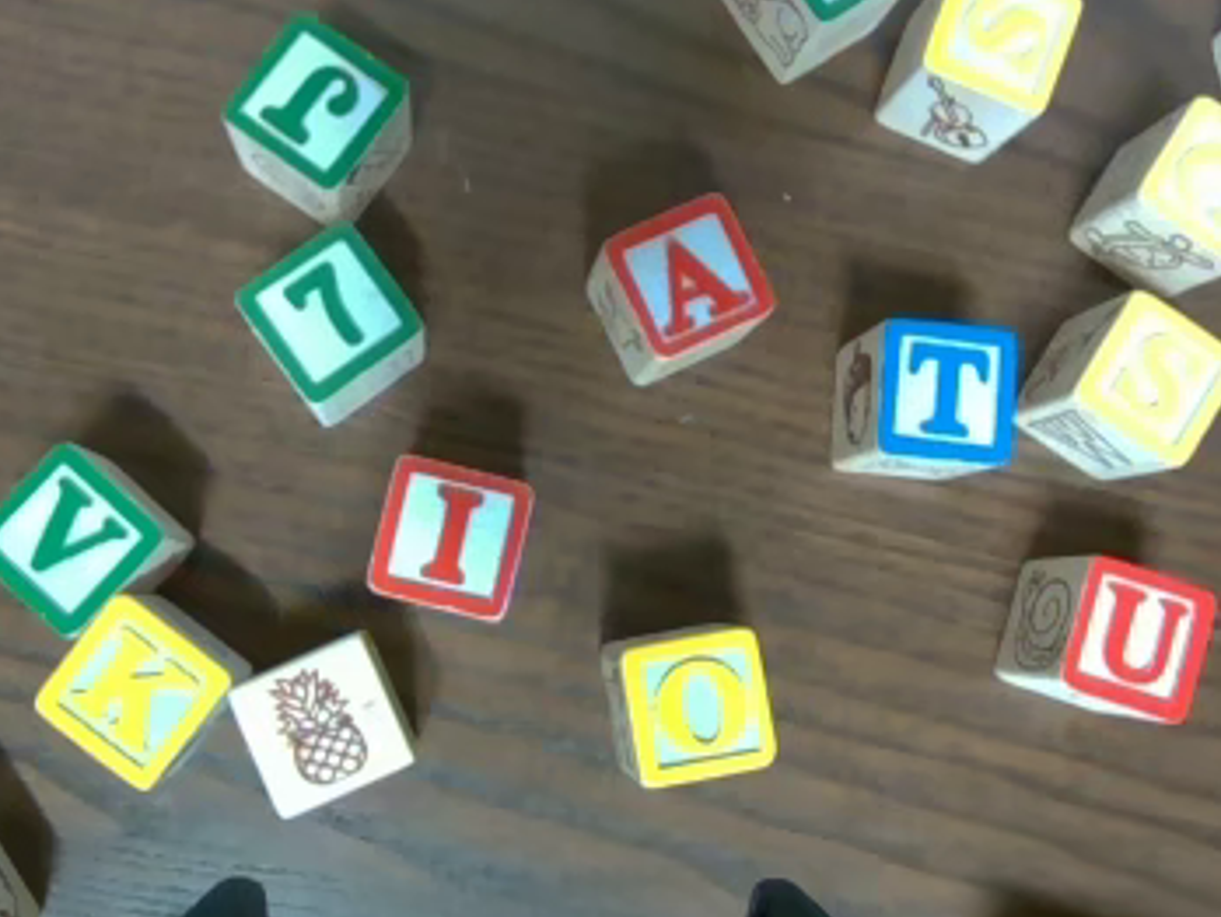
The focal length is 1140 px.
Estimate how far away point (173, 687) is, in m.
0.23
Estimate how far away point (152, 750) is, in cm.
23.3
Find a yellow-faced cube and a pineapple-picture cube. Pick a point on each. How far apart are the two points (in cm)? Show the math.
Yellow-faced cube: pixel (690, 712), depth: about 24.0 cm
Pineapple-picture cube: pixel (320, 712), depth: about 23.5 cm
Gap across the image: about 7.7 cm
Depth gap = 24.0 - 23.5 = 0.5 cm
Distance = sqrt(gap across the image^2 + depth gap^2) = sqrt(7.7^2 + 0.5^2) = 7.7 cm
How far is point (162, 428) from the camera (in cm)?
26.7
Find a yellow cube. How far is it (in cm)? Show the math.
Position in the image: (141, 684)
Edge pixels: (91, 751), (192, 621)
Size in pixels = sqrt((192 - 91)^2 + (751 - 621)^2) = 165 px
True size: about 3.3 cm
Distance from the camera = focal length * true size / size in pixels = 1140 * 3.3 / 165 = 22.8 cm
